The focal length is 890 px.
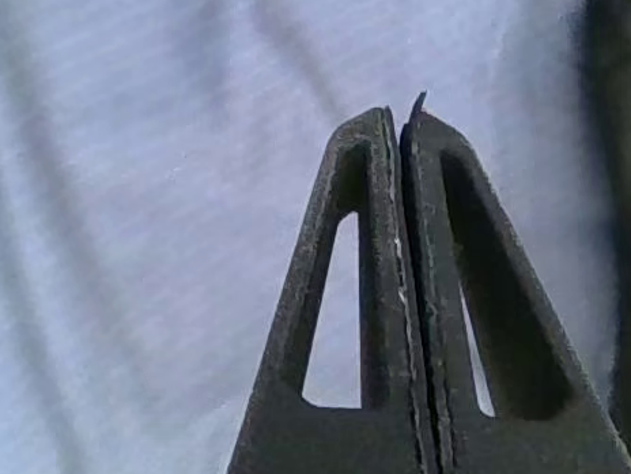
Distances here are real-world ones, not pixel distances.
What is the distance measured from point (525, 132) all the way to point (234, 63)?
12.3 centimetres

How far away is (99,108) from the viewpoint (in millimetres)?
243

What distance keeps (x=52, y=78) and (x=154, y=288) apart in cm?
6.8

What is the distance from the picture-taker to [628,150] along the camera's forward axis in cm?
31.8

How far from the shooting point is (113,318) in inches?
10.22

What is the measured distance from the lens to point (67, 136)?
0.788 feet

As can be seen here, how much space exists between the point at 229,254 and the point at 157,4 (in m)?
0.08

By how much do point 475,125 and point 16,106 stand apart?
0.16 meters

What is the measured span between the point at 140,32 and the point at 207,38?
0.067ft

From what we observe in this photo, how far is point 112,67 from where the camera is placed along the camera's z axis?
243 millimetres

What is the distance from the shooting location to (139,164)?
0.25 meters

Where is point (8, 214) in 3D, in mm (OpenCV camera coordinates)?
(-82, -6, 235)

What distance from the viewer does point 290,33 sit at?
27.0cm

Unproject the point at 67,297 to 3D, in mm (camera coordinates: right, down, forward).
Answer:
(-70, 17, 251)

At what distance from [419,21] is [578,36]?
72 mm

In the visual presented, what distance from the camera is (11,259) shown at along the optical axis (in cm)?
23.9

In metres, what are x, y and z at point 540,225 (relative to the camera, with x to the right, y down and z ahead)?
(0.086, -0.005, 0.337)

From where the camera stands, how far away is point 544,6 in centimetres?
32.0
